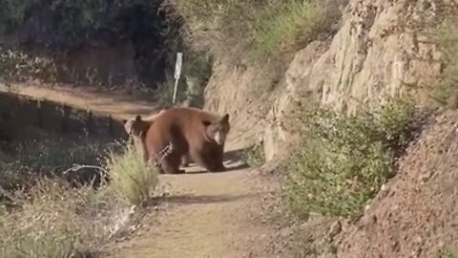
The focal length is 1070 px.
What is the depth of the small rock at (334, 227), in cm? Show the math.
Edges: (341, 222), (329, 235)
Actual size ~ 15.4 cm
Size in pixels = sqrt((341 - 329)**2 + (235 - 222)**2) = 18 px
Depth = focal length * actual size / size in pixels = 1070 * 15.4 / 18 = 915.4 cm
